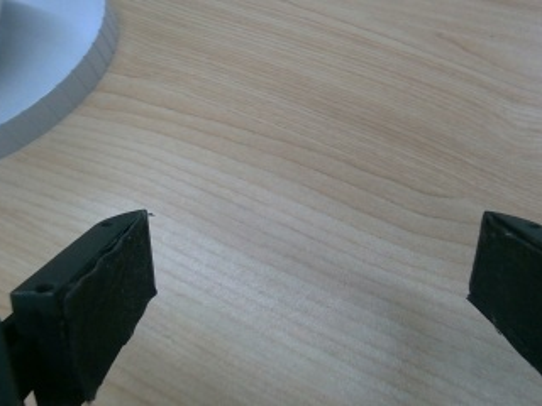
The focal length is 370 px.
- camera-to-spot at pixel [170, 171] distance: 16.0 centimetres.
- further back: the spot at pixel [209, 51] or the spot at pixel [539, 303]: The spot at pixel [209, 51].
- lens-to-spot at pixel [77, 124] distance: 17.8 centimetres.
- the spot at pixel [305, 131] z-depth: 16.7 centimetres.
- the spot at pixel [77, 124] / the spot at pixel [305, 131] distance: 10.9 centimetres.
